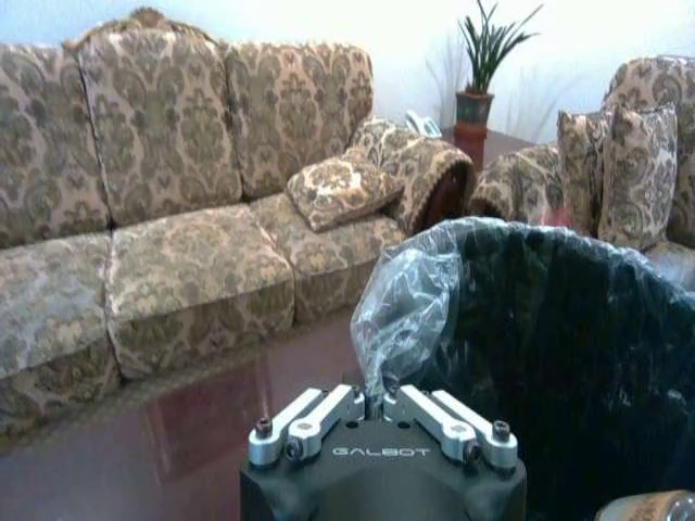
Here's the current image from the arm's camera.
Point (653, 93) vs the liner @ (407, 304): is the first one nearer the camera? Reply YES or NO. -> NO
the depth at point (307, 183)? Answer in meters. -> 1.53
State how much farther from the camera point (280, 63) is than point (75, 471). Answer in meters. -> 1.01
Point (580, 36) — depth? Answer in meters. -> 2.47
What distance is there between the liner @ (407, 304) and point (580, 36)? Answer in meters. -> 2.99
